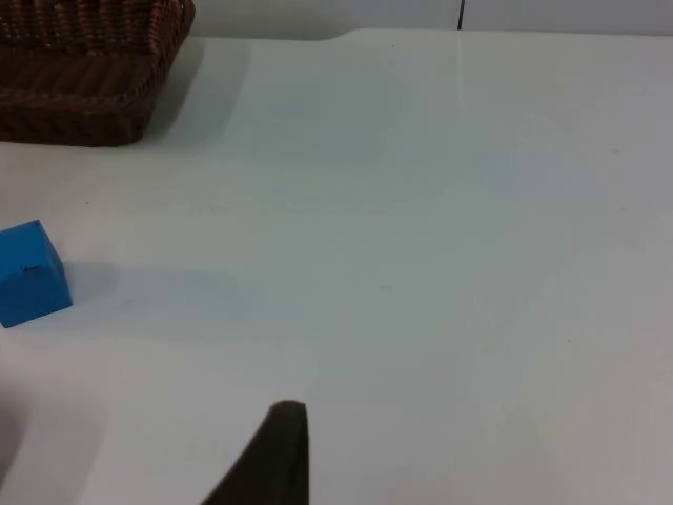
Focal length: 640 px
**Estimate depth: point x=611, y=74. Answer in cm.**
66.6

**The blue cube at x=31, y=276 — depth (cm)?**
44.6

**What's the range from the camera to point x=329, y=236 (cm)?**
52.5

**Tell me how far into the scene point x=597, y=217 sits, measured from the camera. Answer in cm.**
53.4

**Estimate the distance between the camera and point x=342, y=221. Answer in cm.**
53.5

**Determine the distance from point x=329, y=236 to the blue cube at x=31, y=276. Answer in cm.**
22.2

**the depth at point x=212, y=129 (cm)?**
61.5

